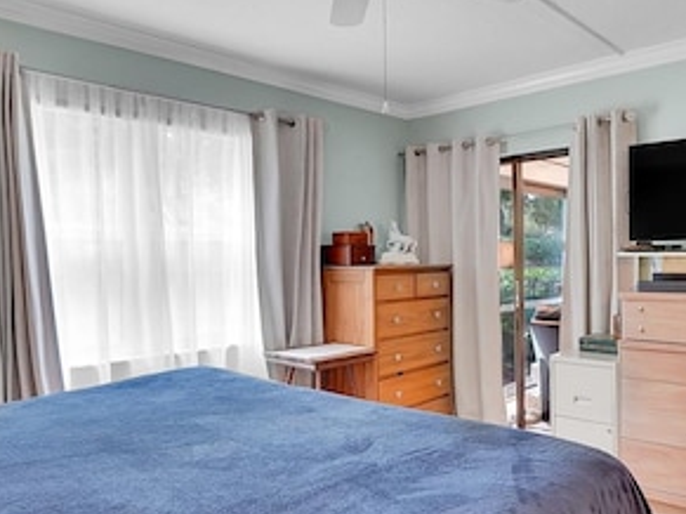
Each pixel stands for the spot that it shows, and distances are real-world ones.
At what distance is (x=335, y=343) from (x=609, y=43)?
8.38 ft

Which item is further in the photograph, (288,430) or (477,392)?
(477,392)

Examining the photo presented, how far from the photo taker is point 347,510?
1.11m

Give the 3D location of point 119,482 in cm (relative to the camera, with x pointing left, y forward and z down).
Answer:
(46, 137, 49)

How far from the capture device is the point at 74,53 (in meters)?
3.29

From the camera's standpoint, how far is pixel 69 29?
3241mm

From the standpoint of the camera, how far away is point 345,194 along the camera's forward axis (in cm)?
442

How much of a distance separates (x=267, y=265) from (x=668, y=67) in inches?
107

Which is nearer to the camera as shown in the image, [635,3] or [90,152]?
[635,3]

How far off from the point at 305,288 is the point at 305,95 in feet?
4.39

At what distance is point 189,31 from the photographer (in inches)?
131

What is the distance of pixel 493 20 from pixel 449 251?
6.26ft

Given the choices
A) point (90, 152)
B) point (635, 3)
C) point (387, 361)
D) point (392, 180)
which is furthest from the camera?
point (392, 180)

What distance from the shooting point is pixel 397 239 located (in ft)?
14.0

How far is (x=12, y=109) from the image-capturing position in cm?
301

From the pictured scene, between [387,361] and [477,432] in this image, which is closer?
[477,432]

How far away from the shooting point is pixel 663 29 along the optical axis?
2921mm

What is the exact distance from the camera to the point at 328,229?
434 cm

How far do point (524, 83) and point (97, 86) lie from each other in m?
2.58

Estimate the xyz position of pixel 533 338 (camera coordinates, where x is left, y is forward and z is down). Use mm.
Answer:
(-1489, 4342, 626)

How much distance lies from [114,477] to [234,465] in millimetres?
252

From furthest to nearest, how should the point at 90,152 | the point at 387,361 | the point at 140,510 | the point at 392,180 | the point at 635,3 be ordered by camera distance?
the point at 392,180 → the point at 387,361 → the point at 90,152 → the point at 635,3 → the point at 140,510

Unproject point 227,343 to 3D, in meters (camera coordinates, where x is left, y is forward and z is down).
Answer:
(0.66, 3.78, 0.53)
